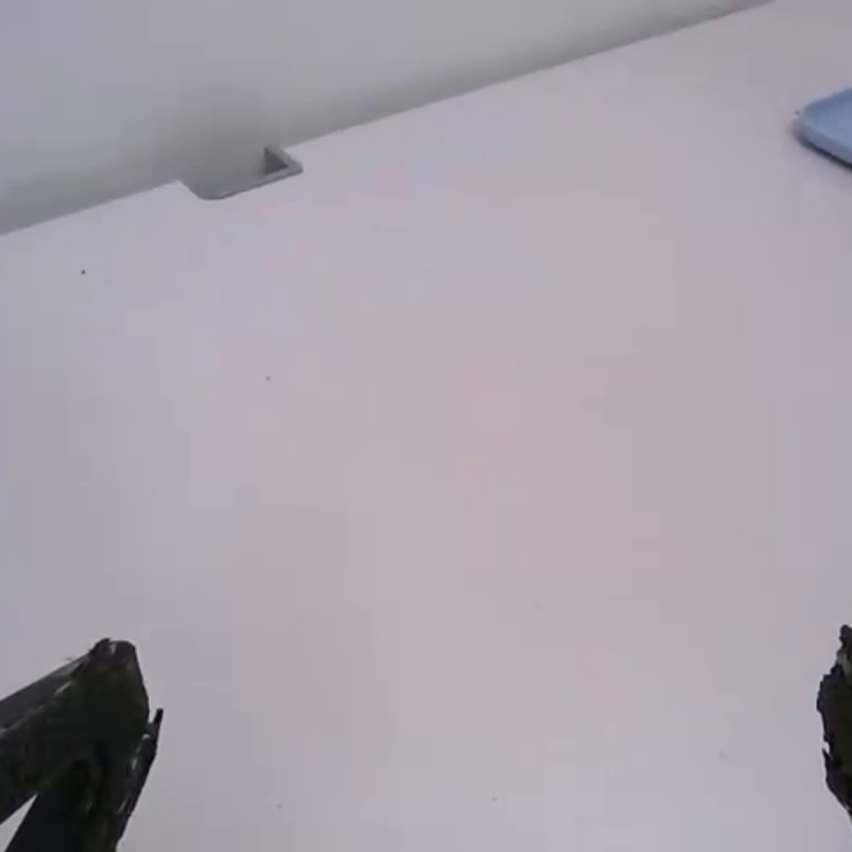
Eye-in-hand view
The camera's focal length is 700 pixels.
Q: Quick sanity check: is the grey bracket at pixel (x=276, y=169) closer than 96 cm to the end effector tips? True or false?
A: true
